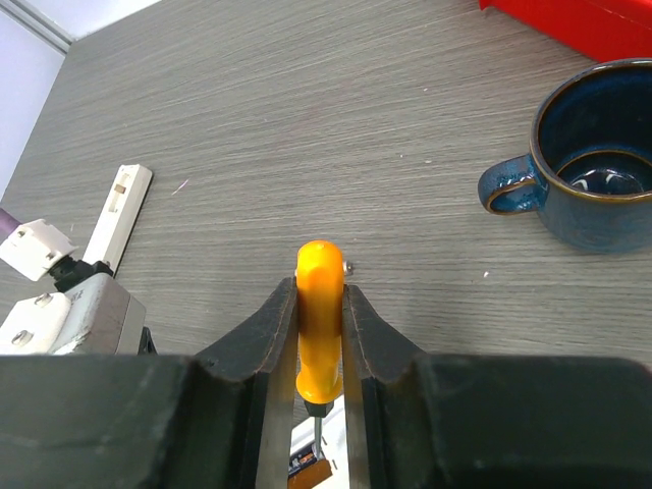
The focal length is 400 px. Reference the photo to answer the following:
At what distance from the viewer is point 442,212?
10.34 inches

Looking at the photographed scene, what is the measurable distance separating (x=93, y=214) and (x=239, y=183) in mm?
228

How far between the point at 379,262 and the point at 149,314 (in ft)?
0.742

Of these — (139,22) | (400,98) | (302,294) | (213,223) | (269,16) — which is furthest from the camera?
(139,22)

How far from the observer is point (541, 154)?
0.164 metres

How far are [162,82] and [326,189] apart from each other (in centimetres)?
32.5

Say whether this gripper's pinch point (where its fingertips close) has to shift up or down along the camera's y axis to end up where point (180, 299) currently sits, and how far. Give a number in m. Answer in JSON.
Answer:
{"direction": "down", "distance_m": 0.031}

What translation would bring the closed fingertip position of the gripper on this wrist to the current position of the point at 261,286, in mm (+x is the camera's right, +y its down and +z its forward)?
(-49, 16, 164)

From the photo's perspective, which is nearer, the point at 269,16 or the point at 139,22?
the point at 269,16

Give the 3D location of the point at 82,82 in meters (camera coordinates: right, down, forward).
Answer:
(-0.393, -0.260, 0.632)

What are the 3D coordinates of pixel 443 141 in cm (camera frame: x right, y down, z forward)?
(8.2, -7.3, 28.1)

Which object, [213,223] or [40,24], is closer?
[213,223]

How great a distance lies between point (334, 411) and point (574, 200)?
178mm

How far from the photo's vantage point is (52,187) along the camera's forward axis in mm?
550

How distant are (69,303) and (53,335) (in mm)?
13

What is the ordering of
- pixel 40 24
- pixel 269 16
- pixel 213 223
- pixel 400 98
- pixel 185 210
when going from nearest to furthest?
pixel 400 98 → pixel 213 223 → pixel 185 210 → pixel 269 16 → pixel 40 24

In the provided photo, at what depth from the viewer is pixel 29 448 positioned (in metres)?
0.029

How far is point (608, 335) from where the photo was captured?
19.8 centimetres

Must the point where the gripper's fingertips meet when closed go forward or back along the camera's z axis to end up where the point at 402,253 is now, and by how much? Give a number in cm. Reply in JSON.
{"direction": "forward", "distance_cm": 11.7}

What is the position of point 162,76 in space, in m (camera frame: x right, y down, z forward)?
(-0.212, -0.214, 0.508)

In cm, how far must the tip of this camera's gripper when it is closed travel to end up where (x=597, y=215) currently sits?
11.6

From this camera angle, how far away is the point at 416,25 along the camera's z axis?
1.083 ft

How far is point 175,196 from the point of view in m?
0.407

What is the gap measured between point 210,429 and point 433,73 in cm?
31.6

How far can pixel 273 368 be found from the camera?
0.071m

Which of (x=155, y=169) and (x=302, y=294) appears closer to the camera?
(x=302, y=294)

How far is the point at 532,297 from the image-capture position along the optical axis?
0.721ft
